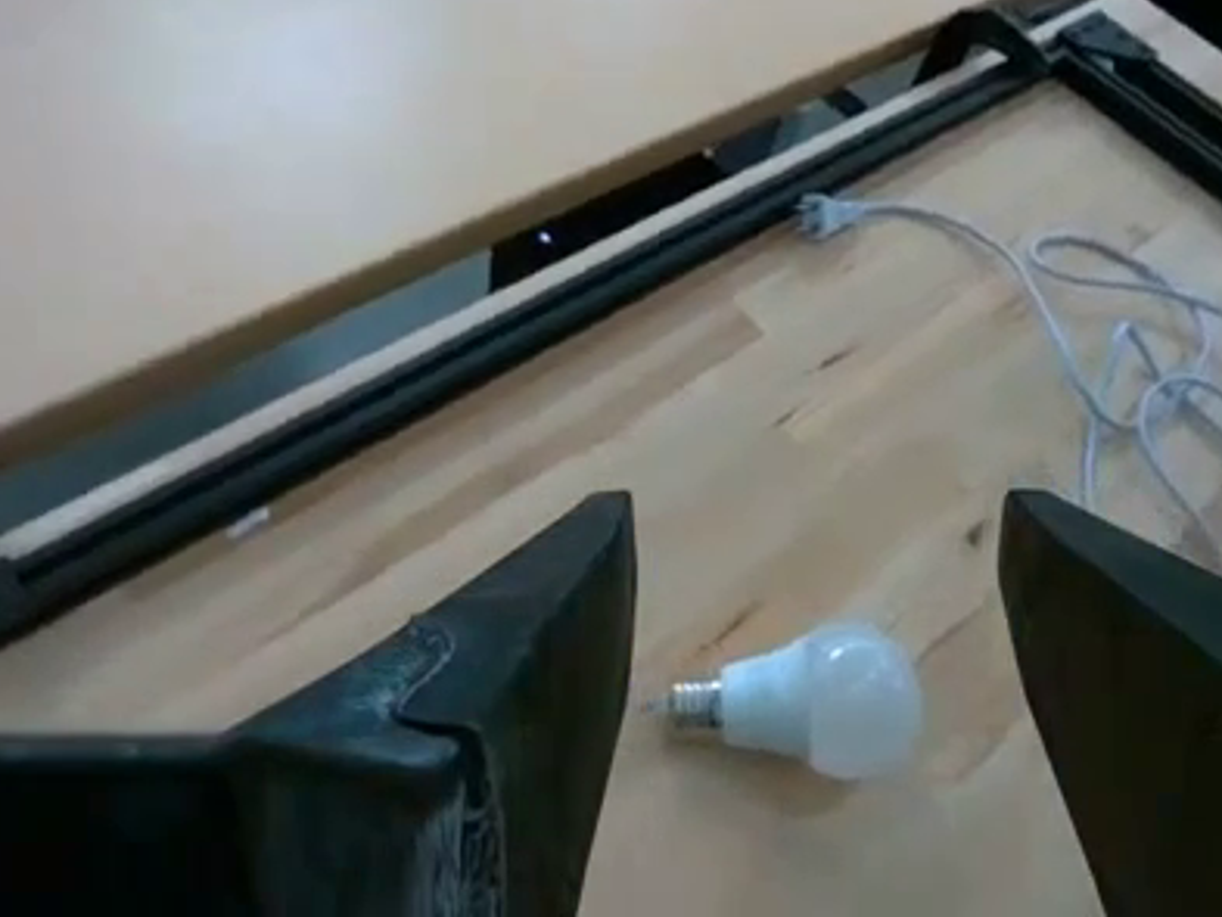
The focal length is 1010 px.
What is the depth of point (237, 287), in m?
0.467
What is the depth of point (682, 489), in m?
0.472
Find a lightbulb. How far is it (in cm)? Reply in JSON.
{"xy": [813, 700], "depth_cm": 37.9}
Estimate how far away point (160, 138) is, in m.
0.514
